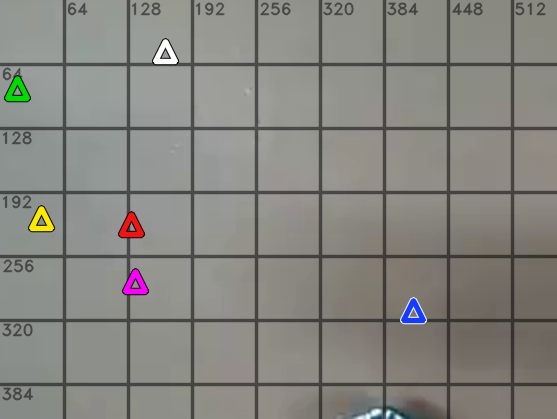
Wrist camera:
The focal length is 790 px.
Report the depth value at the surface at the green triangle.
Approx. 18.9 cm
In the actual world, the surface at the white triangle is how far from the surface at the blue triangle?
Approx. 7.8 cm
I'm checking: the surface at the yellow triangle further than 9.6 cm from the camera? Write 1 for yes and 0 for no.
1
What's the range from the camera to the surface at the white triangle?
Approx. 18.2 cm
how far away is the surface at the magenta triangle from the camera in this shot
Approx. 18.2 cm
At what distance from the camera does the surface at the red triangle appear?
Approx. 18.3 cm
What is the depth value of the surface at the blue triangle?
Approx. 16.9 cm
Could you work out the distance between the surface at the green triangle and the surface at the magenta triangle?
Approx. 5.0 cm
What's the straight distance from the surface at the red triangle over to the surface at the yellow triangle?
Approx. 2.1 cm
